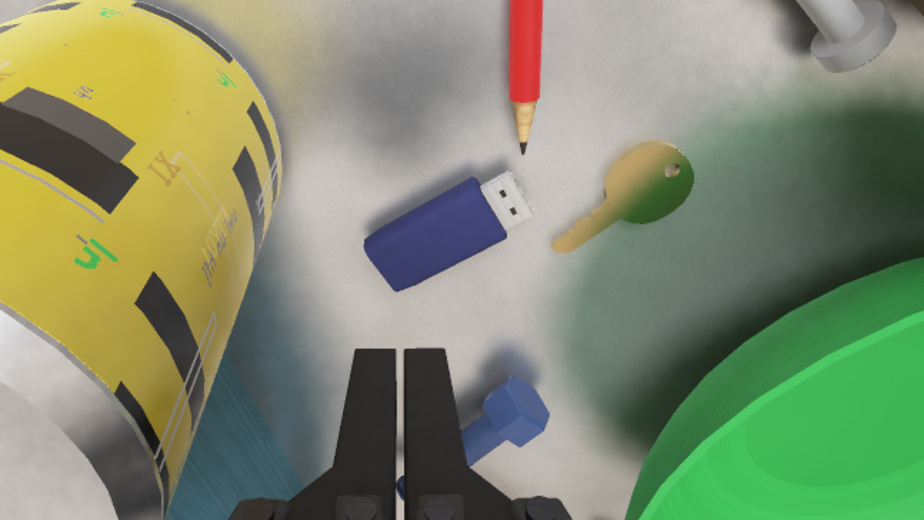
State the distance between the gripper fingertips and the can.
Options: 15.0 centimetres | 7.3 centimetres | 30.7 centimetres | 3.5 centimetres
7.3 centimetres
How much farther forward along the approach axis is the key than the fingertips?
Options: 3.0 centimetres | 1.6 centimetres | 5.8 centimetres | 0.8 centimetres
5.8 centimetres
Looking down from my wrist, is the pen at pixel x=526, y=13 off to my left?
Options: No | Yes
No
